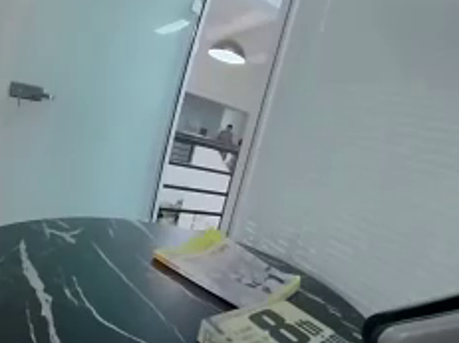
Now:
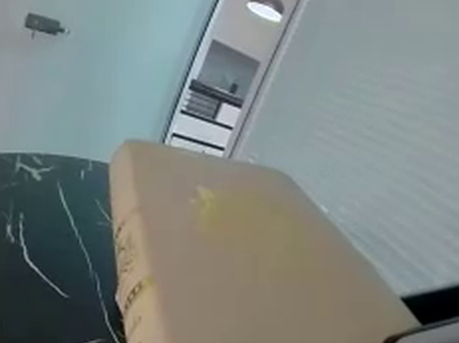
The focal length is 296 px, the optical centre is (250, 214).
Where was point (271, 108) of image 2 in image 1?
[265, 154]
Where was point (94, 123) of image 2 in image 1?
[86, 185]
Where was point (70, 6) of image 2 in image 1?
[50, 72]
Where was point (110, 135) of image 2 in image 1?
[103, 195]
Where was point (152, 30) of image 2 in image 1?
[131, 88]
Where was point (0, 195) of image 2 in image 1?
[44, 261]
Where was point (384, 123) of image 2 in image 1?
[384, 144]
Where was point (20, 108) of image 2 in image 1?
[11, 178]
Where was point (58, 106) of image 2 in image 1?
[49, 172]
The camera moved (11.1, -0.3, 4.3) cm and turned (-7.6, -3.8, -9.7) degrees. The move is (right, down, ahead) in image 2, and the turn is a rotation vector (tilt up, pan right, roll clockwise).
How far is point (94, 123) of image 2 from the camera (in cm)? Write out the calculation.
Same point in image 1: (86, 185)
Lens distortion: too large to triangulate
Depth by eye: about 153.6 cm
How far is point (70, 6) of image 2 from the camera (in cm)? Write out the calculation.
Same point in image 1: (50, 72)
Lens distortion: too large to triangulate
Depth by eye: about 118.2 cm
